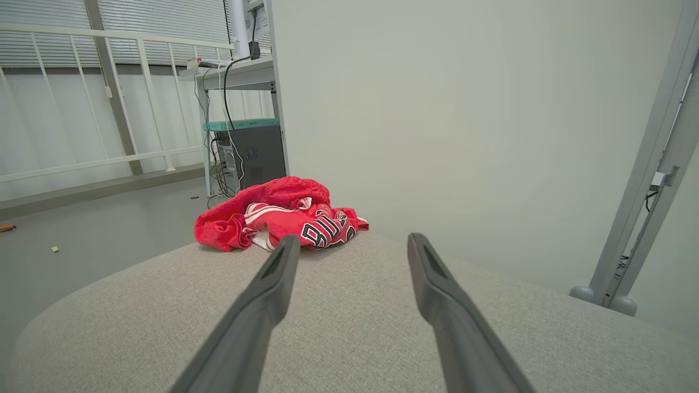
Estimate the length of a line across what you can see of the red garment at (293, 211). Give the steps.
True size ~ 27.3 cm
Edge pixels: (200, 215), (353, 210)
Size in pixels = sqrt((353 - 200)**2 + (215 - 210)**2) = 153 px
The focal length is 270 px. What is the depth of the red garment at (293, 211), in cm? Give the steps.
Depth = focal length * true size / size in pixels = 270 * 27.3 / 153 = 48.2 cm
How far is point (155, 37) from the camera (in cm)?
201.8
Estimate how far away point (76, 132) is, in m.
1.946
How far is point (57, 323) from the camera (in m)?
0.310
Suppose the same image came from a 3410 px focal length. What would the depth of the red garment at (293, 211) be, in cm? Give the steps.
Depth = focal length * true size / size in pixels = 3410 * 27.3 / 153 = 608.5 cm
